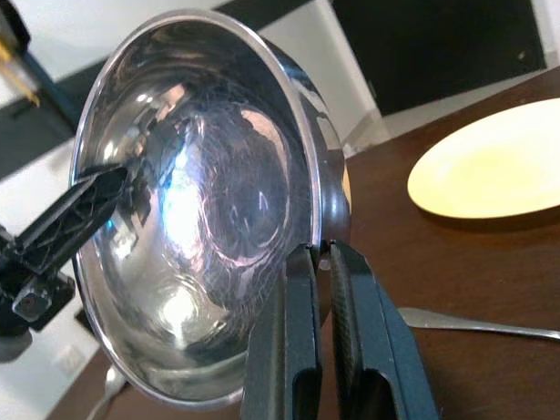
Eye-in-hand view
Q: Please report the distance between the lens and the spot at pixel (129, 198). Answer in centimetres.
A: 20.5 centimetres.
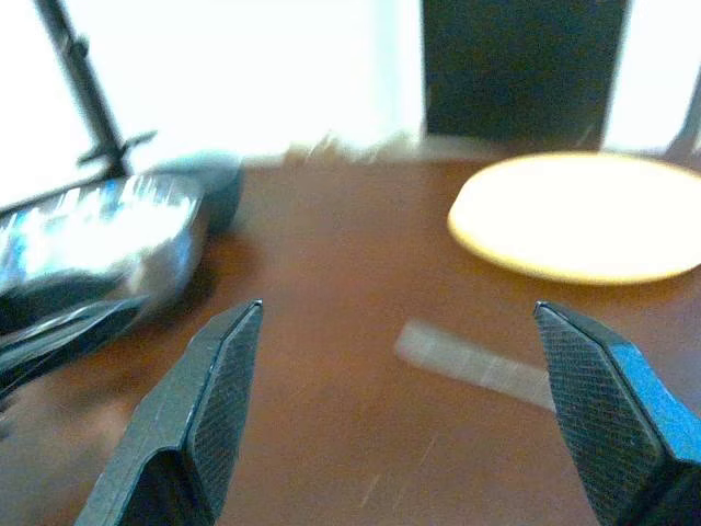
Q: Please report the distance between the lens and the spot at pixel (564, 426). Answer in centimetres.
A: 9.5 centimetres.
